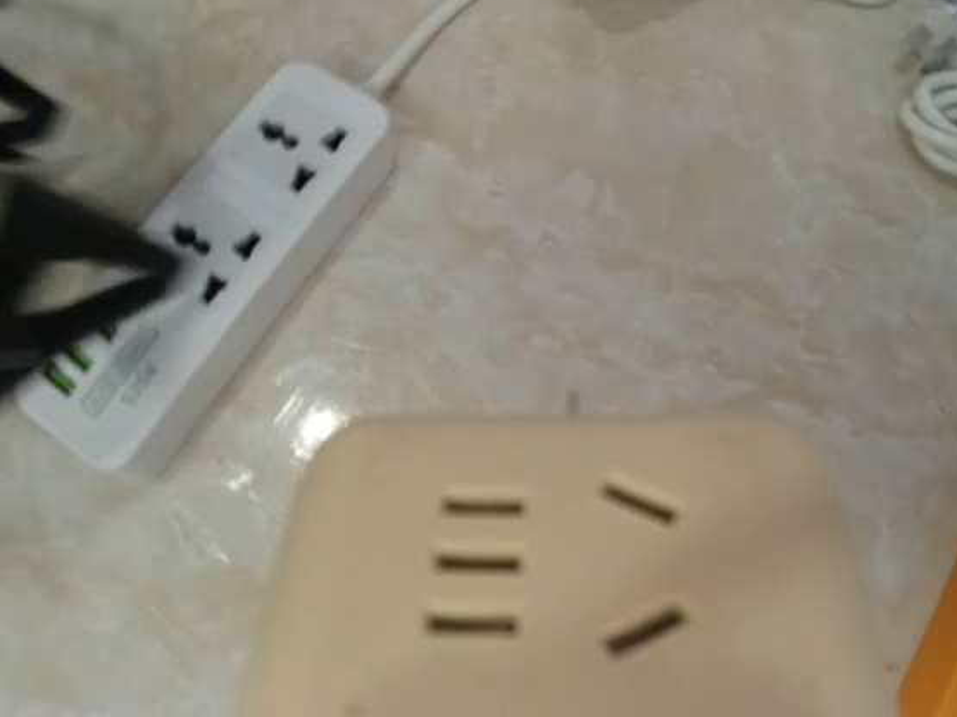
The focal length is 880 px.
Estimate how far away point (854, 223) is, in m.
0.356
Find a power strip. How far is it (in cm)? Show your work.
Position in the image: (288, 174)
Endpoints: (150, 219), (276, 316)
Size in pixels = √((276 - 150)² + (316 - 219)²) = 159 px
True size ≈ 5.5 cm
Depth = focal length · true size / size in pixels = 880 · 5.5 / 159 = 30.4 cm
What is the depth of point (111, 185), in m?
0.319
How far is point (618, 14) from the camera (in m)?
0.378
